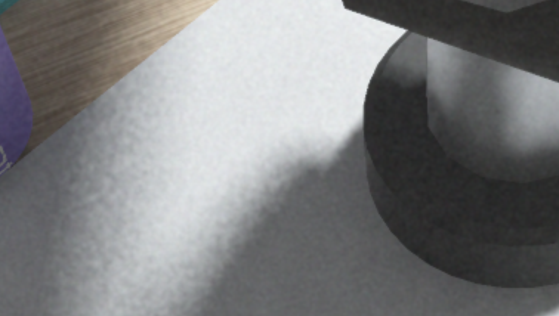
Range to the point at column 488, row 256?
45.2 cm
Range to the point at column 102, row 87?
53.3 cm
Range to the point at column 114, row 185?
50.8 cm
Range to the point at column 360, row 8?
40.5 cm
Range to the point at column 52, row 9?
55.6 cm
